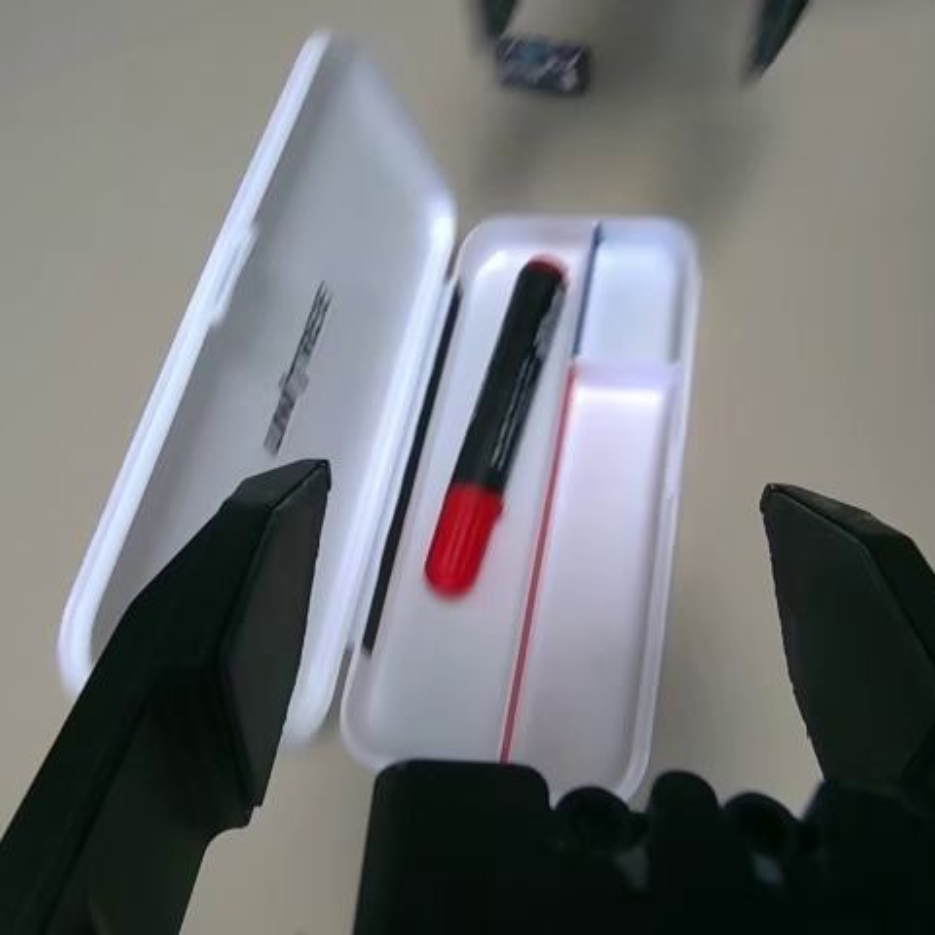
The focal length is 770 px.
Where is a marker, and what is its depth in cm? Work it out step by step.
Position in the image: (489, 447)
Endpoints: (472, 418), (520, 434)
Apparent span = sqrt((520 - 472)^2 + (434 - 418)^2) = 51 px
Actual span: about 1.6 cm
Distance = focal length * actual span / apparent span = 770 * 1.6 / 51 = 24.2 cm
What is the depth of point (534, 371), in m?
0.26
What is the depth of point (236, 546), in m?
0.09
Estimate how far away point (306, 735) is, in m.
0.21
